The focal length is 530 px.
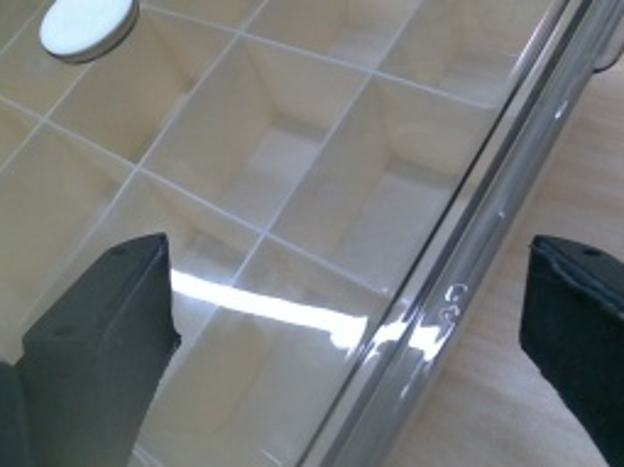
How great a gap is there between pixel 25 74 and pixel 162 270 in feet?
0.67

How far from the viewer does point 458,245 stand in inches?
4.08

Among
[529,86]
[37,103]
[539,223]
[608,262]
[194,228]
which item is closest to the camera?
[608,262]

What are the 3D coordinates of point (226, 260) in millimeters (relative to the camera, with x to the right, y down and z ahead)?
(-33, 10, 207)

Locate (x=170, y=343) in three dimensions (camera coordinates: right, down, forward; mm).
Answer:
(-26, 20, 95)

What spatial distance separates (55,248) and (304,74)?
13.2 centimetres

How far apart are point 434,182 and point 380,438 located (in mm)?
123

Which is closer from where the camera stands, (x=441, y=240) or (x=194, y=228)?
(x=441, y=240)

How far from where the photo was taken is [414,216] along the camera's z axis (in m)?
0.20

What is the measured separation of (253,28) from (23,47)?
0.12 m

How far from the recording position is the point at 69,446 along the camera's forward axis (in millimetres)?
69

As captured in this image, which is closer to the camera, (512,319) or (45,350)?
(45,350)

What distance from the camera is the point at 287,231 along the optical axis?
16.9 cm

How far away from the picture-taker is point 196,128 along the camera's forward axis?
19.4 cm

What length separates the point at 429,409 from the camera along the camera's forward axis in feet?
0.55

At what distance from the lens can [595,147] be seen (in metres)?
0.19

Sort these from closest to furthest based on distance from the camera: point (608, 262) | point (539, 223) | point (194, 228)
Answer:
point (608, 262), point (539, 223), point (194, 228)

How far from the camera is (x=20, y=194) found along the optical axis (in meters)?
0.21

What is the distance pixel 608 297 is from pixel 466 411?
0.10m

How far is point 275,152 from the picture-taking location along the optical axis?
22.3cm

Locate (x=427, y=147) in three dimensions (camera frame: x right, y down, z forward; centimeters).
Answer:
(4.0, -3.0, 18.9)

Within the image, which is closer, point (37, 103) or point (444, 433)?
point (444, 433)

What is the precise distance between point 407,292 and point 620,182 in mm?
124
